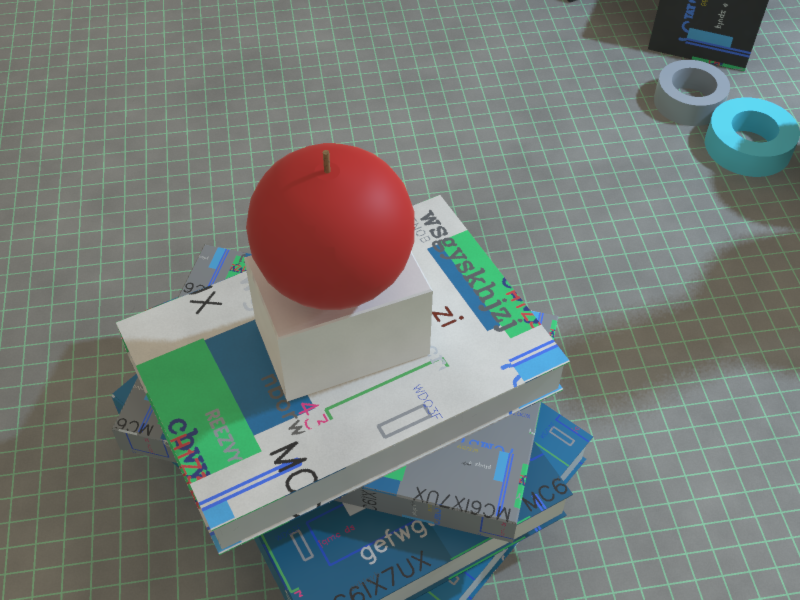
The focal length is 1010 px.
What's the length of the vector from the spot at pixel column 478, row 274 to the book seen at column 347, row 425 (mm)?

109 millimeters

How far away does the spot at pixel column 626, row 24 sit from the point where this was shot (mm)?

790 millimeters

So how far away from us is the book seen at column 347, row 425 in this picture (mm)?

456 millimeters

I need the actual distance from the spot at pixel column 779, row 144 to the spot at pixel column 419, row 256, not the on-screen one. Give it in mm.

306 millimeters

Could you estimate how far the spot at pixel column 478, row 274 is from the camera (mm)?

510 millimeters

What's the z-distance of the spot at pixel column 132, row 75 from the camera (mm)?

750 millimeters

